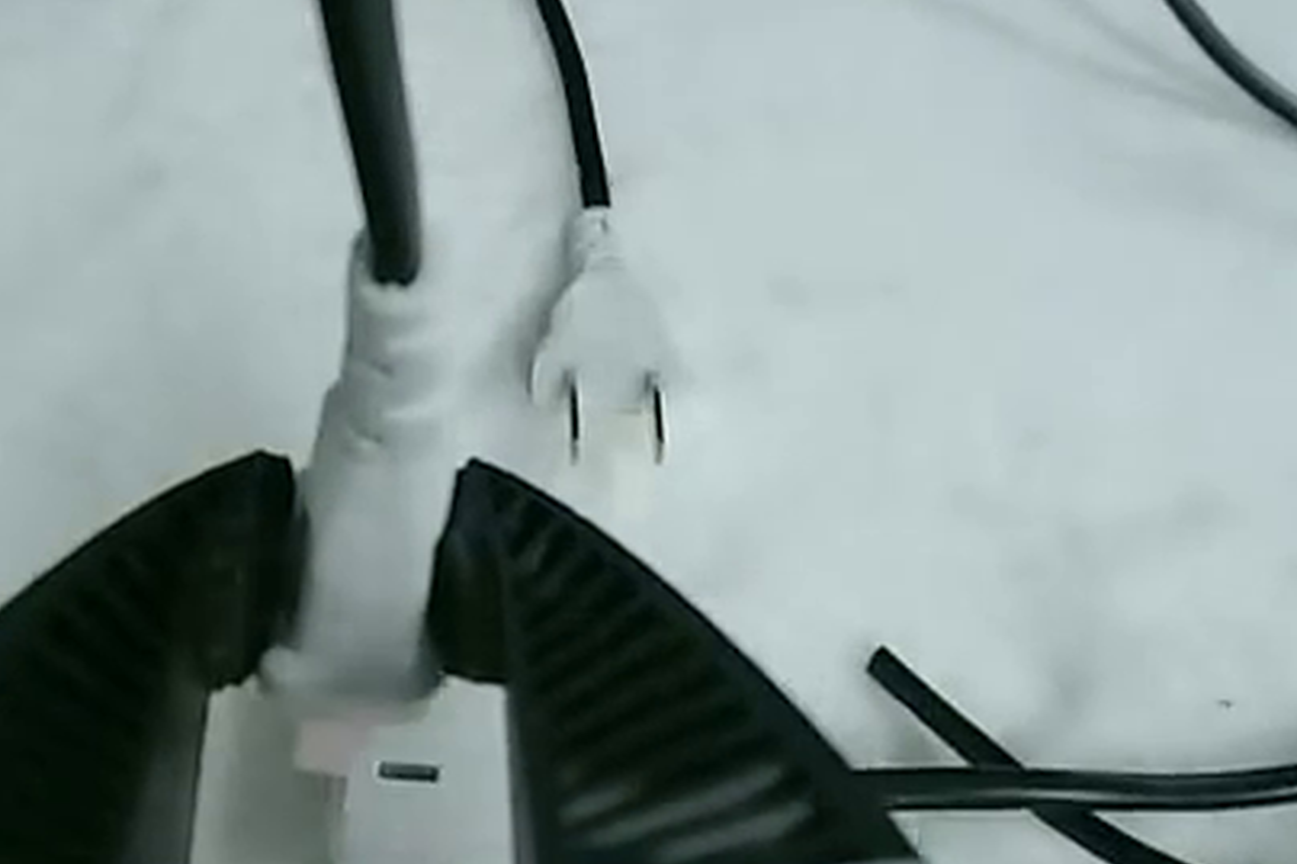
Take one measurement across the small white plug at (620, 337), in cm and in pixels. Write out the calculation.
Physical size ≈ 1.9 cm
Opposite edges: (547, 327), (668, 345)
Apparent size = √((668 − 547)² + (345 − 327)²) = 122 px
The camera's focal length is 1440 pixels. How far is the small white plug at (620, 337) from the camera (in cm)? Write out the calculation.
Depth = focal length × physical size ÷ apparent size = 1440 × 1.9 ÷ 122 = 22.4 cm
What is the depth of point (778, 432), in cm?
23.4
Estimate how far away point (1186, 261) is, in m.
0.27
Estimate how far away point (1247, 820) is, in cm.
19.8
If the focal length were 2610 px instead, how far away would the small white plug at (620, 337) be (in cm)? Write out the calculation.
Depth = focal length × physical size ÷ apparent size = 2610 × 1.9 ÷ 122 = 40.6 cm
